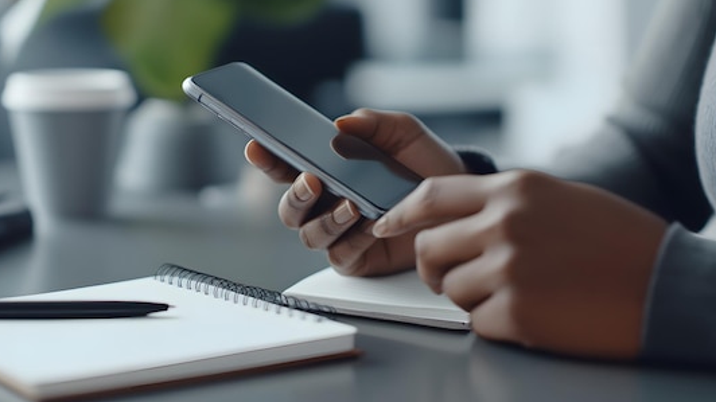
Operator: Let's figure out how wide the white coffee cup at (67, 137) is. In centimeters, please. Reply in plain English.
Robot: The white coffee cup at (67, 137) is approximately 7.7 cm in width.
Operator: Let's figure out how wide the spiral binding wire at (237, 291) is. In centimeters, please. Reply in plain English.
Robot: The spiral binding wire at (237, 291) is approximately 1.0 cm in width.
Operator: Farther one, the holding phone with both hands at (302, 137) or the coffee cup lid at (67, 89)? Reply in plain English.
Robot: Between the holding phone with both hands at (302, 137) and the coffee cup lid at (67, 89), the one lying at greater depth is the coffee cup lid.
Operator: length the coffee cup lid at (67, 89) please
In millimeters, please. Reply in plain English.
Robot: The real-world length of the coffee cup lid at (67, 89) comes to approximately 95 mm.
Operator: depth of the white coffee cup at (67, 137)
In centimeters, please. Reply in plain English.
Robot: The white coffee cup at (67, 137) sits 117.9 cm from the camera.
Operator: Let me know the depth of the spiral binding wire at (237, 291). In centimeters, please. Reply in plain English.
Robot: Seen from the camera, the spiral binding wire at (237, 291) lies at a depth of 81.7 cm.
